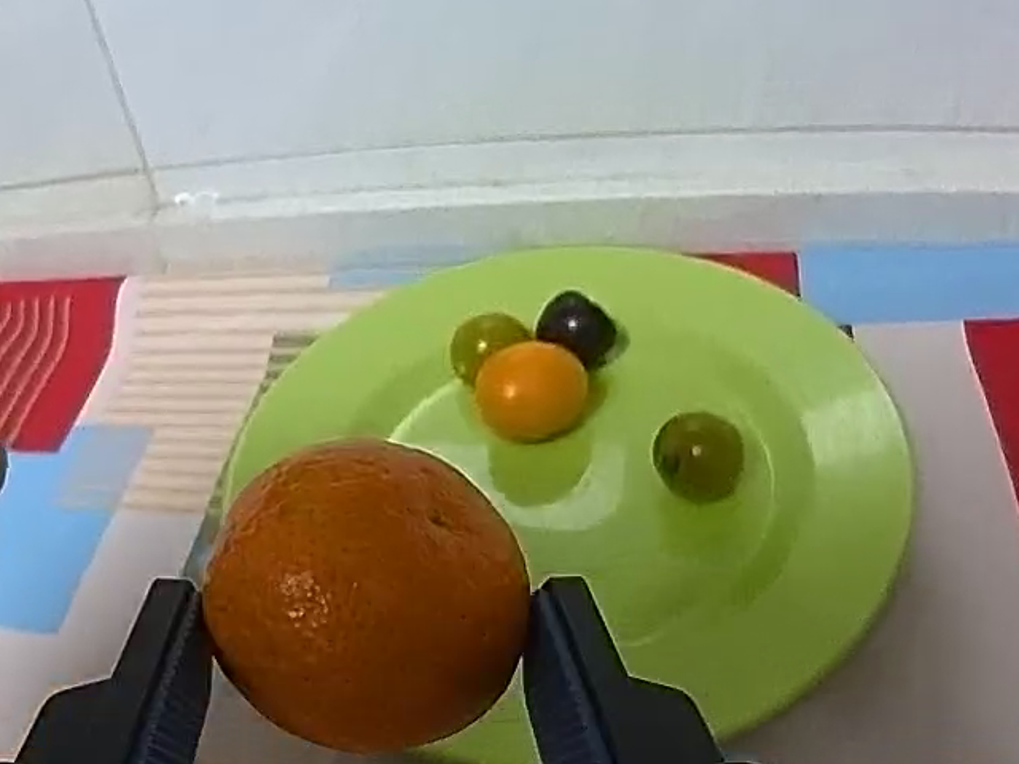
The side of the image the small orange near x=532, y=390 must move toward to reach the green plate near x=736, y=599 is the right.
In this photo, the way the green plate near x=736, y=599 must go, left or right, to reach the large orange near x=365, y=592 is left.
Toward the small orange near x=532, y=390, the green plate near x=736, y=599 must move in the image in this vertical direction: up.
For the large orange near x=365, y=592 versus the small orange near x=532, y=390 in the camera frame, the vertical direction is down.
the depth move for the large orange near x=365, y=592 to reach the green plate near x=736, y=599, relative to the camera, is farther
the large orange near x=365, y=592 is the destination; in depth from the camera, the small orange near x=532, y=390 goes closer
